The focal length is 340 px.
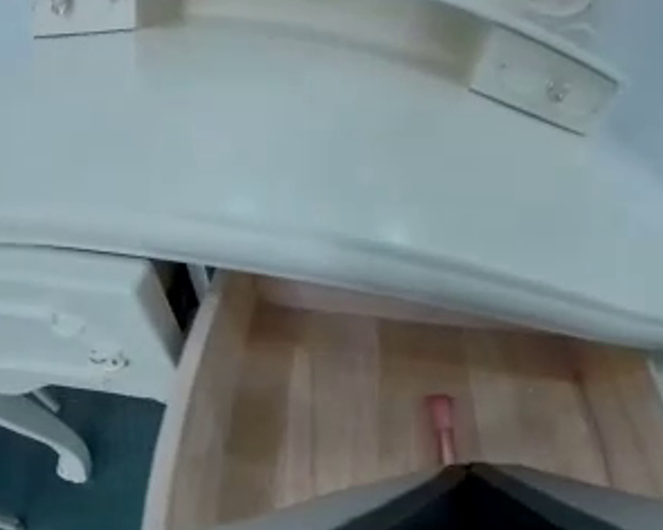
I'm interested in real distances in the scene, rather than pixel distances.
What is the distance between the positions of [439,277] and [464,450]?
5.93 inches

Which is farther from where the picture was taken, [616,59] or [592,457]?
[616,59]

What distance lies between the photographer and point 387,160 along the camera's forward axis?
0.770 feet

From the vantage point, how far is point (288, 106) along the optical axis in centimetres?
27.8

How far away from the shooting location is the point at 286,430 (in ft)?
0.742

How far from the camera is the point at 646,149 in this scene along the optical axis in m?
0.451

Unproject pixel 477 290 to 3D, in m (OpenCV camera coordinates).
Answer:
(0.072, 0.012, 0.158)

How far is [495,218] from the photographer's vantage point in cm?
20.4

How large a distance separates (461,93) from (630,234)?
240 mm

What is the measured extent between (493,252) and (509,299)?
3.6 cm

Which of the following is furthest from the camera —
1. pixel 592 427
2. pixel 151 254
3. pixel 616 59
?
pixel 616 59

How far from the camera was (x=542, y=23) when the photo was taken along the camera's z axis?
0.353 meters

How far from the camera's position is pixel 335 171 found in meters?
0.218

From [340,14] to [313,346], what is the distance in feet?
1.215

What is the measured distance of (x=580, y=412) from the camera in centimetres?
22.8

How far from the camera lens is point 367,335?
28.7 centimetres

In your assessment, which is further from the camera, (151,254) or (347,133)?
(347,133)

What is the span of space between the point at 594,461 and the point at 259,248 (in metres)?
0.299

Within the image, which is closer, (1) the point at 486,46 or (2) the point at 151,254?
(2) the point at 151,254

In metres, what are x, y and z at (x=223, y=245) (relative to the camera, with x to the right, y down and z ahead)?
(-0.051, -0.009, 0.169)

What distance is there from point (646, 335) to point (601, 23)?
506 mm

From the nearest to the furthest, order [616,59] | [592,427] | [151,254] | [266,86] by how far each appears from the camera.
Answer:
1. [151,254]
2. [592,427]
3. [266,86]
4. [616,59]

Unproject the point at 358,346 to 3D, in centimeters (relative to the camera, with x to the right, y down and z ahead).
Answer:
(2.0, 6.8, 27.9)
